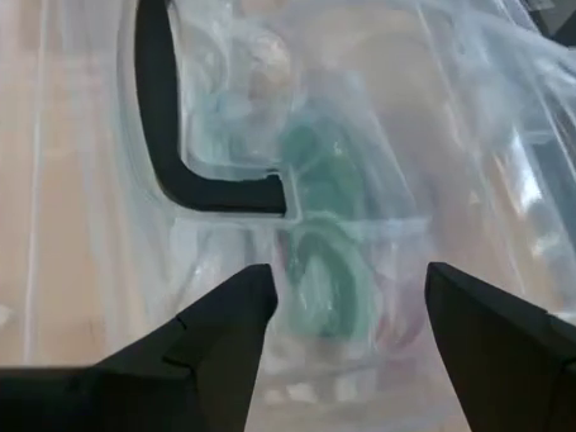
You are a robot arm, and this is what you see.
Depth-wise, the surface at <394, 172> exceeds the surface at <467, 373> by 8.6 in.
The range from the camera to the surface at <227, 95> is 12.4 in.
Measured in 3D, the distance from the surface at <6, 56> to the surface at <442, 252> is 13.6 in.
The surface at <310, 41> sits 13.4 in from the camera.
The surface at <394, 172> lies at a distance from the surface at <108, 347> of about 8.7 in.
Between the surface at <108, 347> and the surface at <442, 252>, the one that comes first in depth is the surface at <108, 347>.
